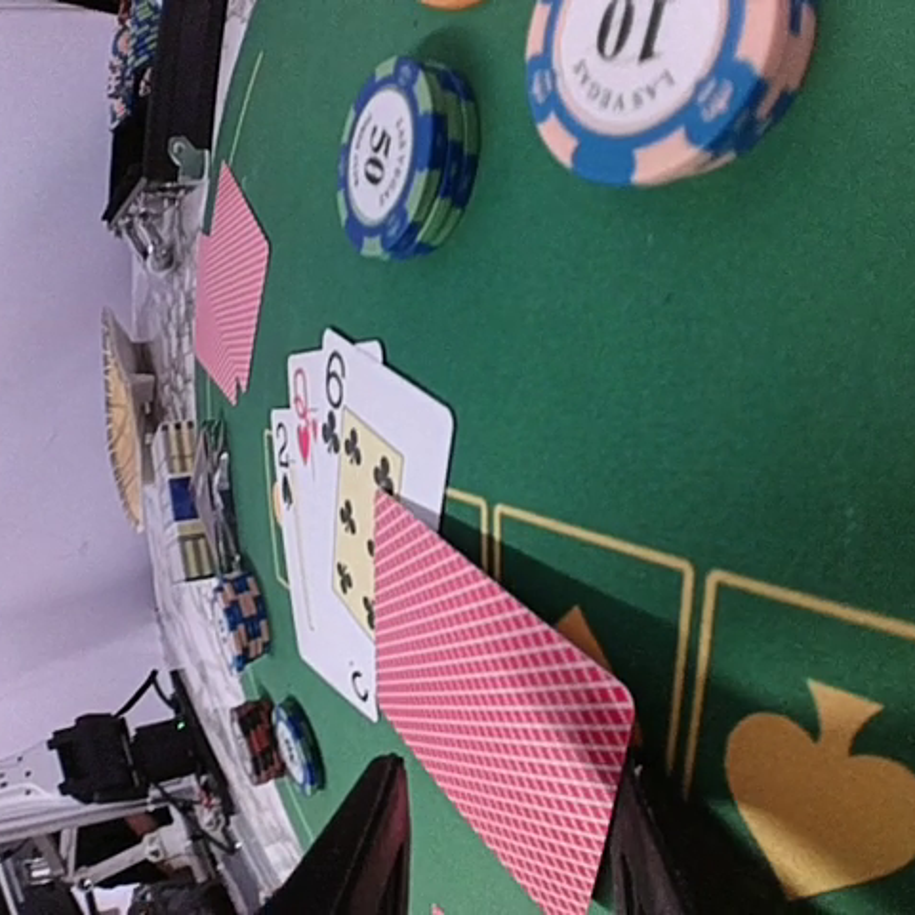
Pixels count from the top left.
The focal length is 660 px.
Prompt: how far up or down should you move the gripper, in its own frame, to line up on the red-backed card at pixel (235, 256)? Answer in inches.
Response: Up 2.1 inches

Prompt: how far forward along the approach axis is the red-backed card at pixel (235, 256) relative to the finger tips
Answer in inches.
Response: 7.3 inches

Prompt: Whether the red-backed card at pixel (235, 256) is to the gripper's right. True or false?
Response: False

